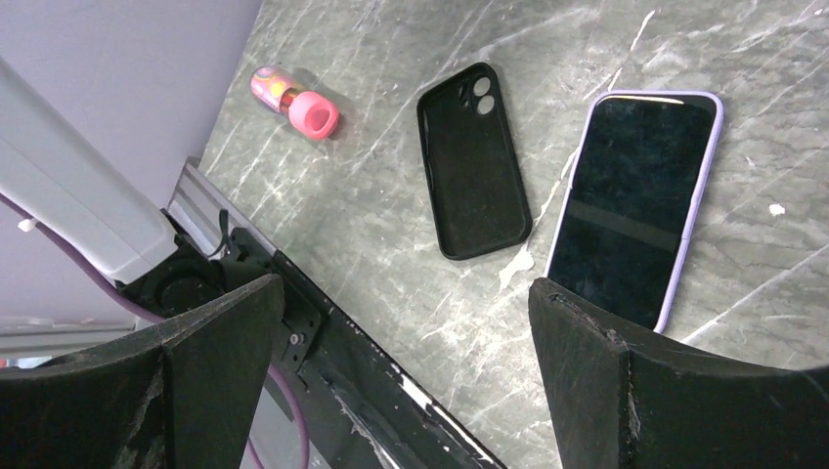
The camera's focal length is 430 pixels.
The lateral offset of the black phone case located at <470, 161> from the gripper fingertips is 4.4 centimeters to the right.
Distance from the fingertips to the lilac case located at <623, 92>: 21.2 centimeters.
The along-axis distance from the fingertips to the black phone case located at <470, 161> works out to 18.2 centimeters.
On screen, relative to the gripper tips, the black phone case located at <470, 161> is higher.
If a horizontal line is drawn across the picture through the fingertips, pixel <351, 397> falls below it.
